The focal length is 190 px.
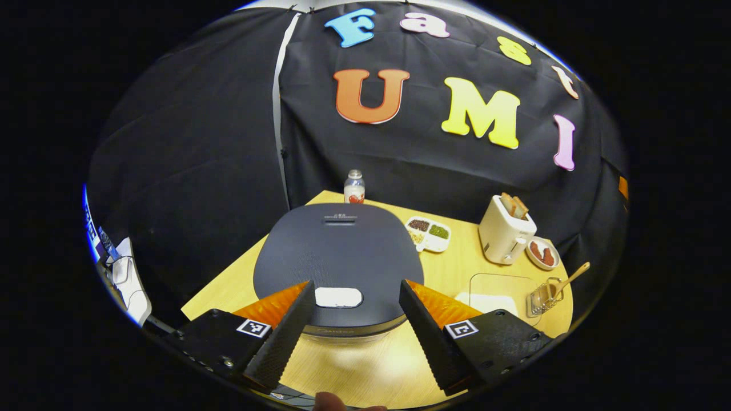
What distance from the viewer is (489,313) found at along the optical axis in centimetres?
6.7

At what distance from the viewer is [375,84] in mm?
577

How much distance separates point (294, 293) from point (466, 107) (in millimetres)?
803

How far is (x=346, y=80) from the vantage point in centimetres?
58.8

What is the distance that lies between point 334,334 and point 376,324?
49mm

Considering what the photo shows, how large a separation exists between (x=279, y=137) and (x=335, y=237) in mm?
758

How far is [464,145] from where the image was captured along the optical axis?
601 millimetres

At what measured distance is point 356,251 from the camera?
0.22 m

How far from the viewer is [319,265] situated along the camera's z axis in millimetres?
192

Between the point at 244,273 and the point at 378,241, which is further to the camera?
the point at 244,273

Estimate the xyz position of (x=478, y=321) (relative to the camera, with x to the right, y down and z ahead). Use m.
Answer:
(0.060, 0.068, 0.063)

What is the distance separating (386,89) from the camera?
1.896 ft

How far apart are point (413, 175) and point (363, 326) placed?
0.67 meters

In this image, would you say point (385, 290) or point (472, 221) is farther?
point (472, 221)

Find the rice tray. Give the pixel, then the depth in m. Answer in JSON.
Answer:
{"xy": [491, 294], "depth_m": 0.300}

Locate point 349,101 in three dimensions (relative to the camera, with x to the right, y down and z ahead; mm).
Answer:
(-64, -497, 637)

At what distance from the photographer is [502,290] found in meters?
0.30

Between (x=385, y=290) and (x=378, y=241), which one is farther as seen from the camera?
(x=378, y=241)
